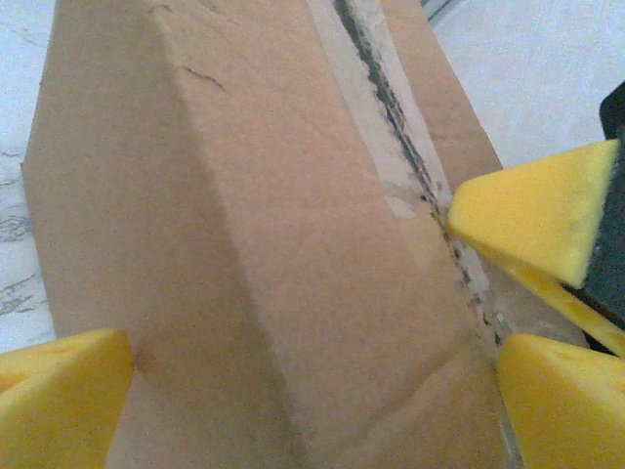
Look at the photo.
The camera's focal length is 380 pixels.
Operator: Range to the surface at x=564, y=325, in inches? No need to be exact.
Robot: Approximately 4 inches.
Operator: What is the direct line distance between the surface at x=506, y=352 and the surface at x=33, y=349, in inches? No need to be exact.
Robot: Roughly 4 inches in a straight line.
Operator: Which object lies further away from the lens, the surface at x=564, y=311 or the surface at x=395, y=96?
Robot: The surface at x=395, y=96 is the more distant one.
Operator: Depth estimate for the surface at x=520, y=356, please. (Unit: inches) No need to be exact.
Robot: Close to 3 inches.
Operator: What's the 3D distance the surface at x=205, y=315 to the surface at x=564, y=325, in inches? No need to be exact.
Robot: Best guess: 4 inches.
